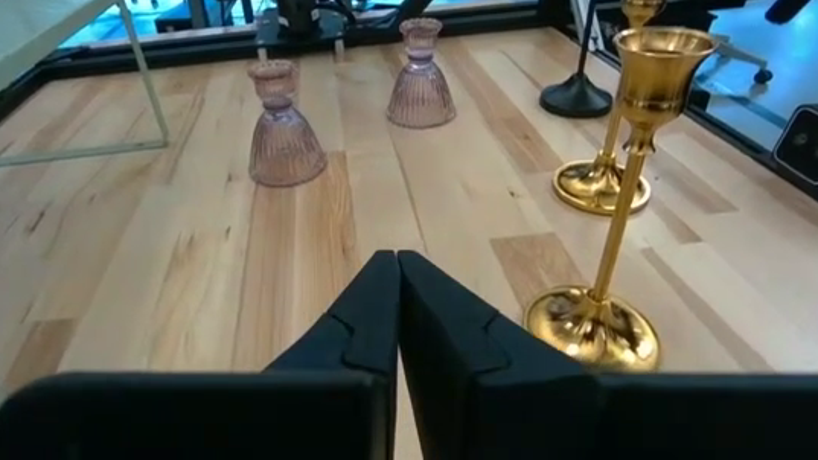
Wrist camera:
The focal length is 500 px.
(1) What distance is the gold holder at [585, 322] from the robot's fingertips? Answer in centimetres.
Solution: 19.5 centimeters
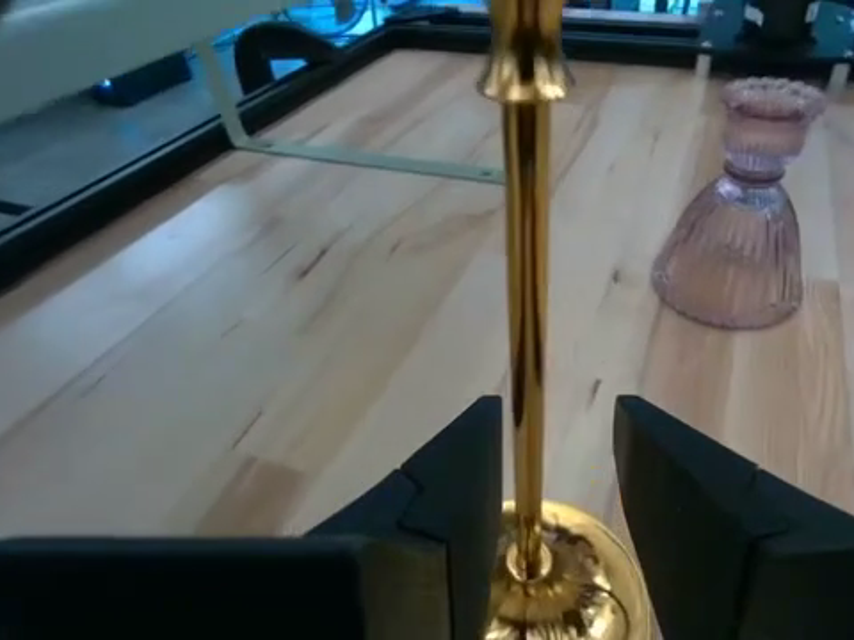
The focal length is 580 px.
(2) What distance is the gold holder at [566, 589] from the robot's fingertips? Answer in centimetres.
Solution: 6.8 centimeters
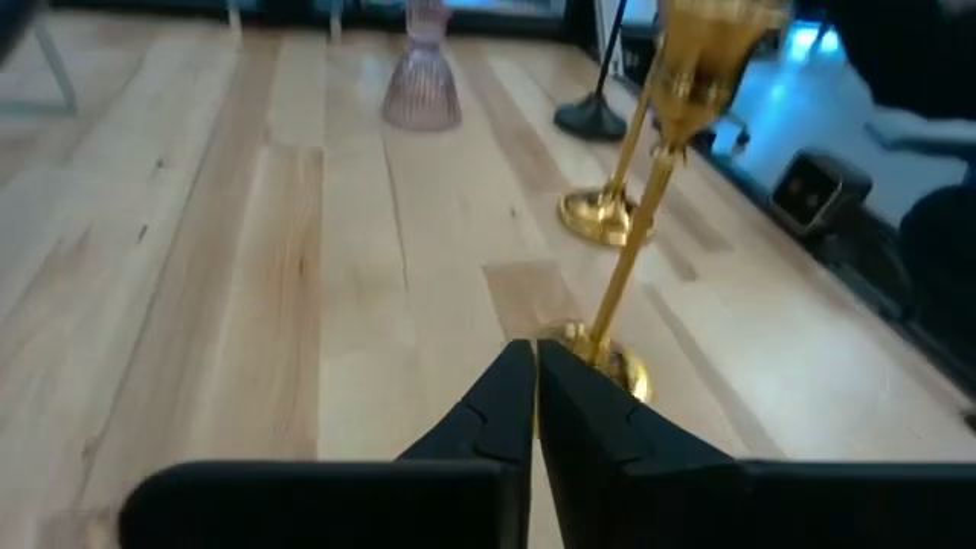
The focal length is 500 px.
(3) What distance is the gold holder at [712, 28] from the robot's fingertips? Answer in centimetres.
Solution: 9.2 centimeters
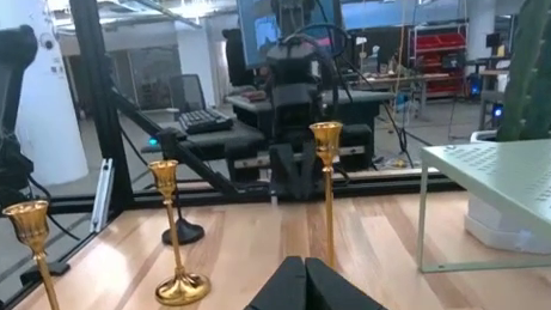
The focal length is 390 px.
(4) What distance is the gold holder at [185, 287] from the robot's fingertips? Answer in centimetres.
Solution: 37.7 centimeters
